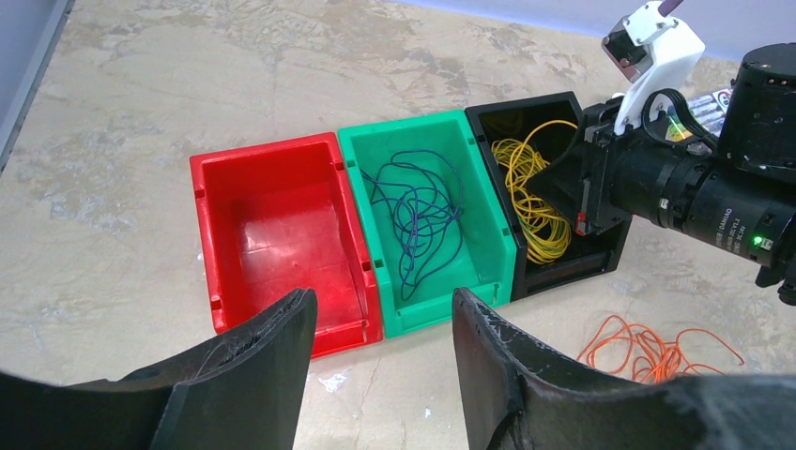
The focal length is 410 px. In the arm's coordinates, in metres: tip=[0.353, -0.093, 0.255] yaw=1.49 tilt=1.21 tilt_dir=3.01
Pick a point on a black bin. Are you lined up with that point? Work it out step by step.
Black bin: pixel (507, 119)
Going straight down, the gripper lands at: (356, 347)
Offset right in the image ≈ 0.137 m
Offset up in the image ≈ 0.218 m
Image right, in the arm's axes = (cos(yaw), sin(yaw)) = (cos(1.49), sin(1.49)) = (0.081, 0.997)
Image up, in the arm's axes = (-sin(yaw), cos(yaw)) = (-0.997, 0.081)
Move = offset right · image right + offset up · image up = 0.137 · (0.081, 0.997) + 0.218 · (-0.997, 0.081) = (-0.206, 0.154) m
Target = tip + move = (0.353, -0.093) + (-0.206, 0.154) = (0.147, 0.061) m
Distance to move = √((-0.206)² + 0.154²) = 0.257 m
Lined up (within 0.02 m)? 0.257 ≥ 0.02, so no
